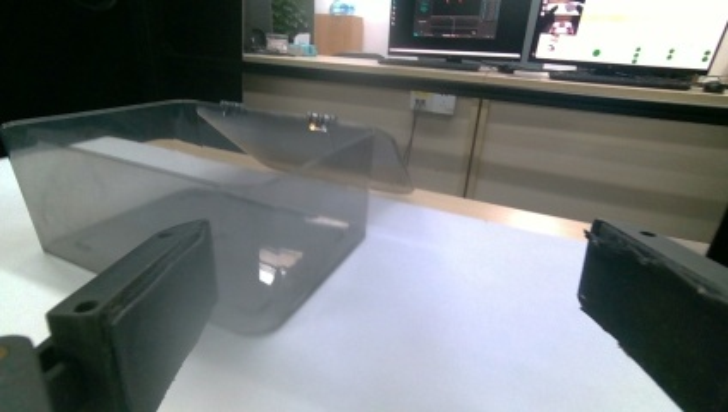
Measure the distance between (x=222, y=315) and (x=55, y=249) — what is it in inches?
6.65

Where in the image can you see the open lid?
[301, 146]

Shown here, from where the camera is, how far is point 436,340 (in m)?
0.228

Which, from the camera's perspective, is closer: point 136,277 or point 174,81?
point 136,277

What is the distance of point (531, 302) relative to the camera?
265 millimetres

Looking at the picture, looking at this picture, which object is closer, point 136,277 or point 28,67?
point 136,277

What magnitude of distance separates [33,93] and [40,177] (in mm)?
1190

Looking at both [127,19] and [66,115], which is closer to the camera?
[66,115]

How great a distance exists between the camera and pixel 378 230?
354 mm

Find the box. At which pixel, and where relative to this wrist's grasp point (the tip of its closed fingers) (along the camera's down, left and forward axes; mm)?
(189, 206), offset (-8, 105, 93)

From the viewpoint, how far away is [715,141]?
1.142 m

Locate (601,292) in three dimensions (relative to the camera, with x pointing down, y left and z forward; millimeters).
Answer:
(19, -53, 81)

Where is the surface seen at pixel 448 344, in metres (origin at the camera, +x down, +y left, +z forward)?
(0.084, -0.053, 0.226)

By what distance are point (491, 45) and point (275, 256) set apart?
167.0 cm

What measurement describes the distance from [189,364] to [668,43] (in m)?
1.770

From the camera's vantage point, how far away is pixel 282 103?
1694 millimetres

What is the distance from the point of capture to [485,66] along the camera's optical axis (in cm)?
157.9

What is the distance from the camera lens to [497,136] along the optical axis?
1412 millimetres

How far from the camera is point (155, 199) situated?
216 millimetres
